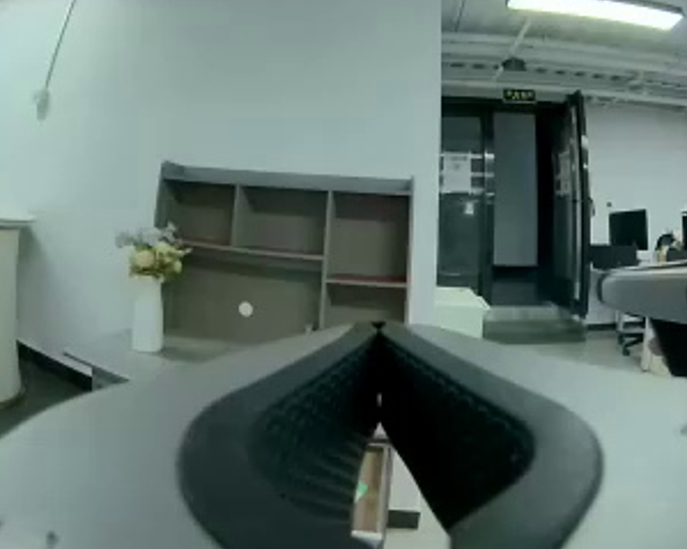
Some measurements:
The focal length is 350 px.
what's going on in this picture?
a dark gripper is in the foreground of an office-like room, with a shelf unit and a white vase of flowers against the wall and an open door off to the right.
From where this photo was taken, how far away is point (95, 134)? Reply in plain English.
4.3ft.
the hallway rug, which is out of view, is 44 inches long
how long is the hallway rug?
the hallway rug is 44 inches long.
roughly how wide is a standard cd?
a standard cd is about 12 centimeters across.
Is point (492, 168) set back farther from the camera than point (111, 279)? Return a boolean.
True
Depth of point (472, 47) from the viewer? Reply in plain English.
It's about 7.8ft away.
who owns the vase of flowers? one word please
unknown
